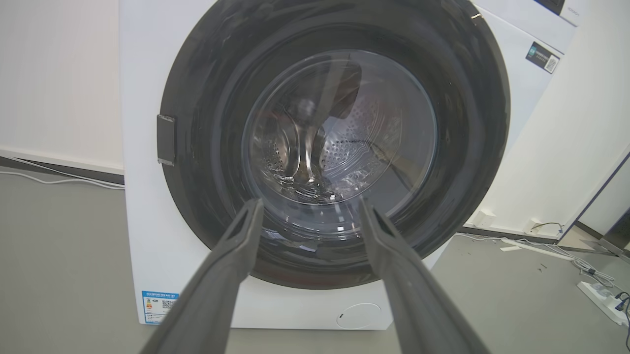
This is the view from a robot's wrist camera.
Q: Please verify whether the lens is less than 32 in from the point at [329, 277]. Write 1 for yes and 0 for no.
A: 1
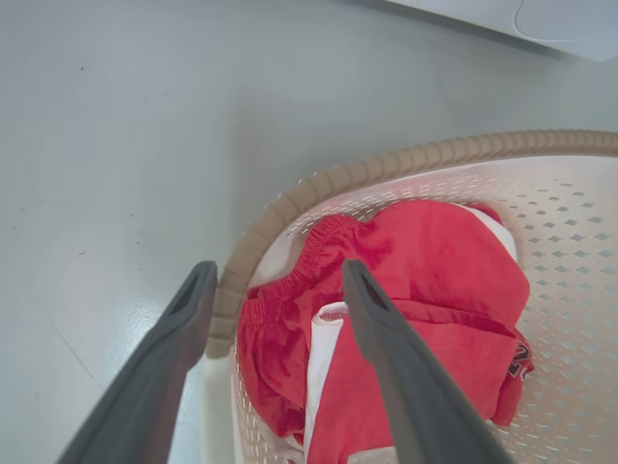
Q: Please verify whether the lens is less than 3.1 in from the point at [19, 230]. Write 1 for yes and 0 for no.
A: 0
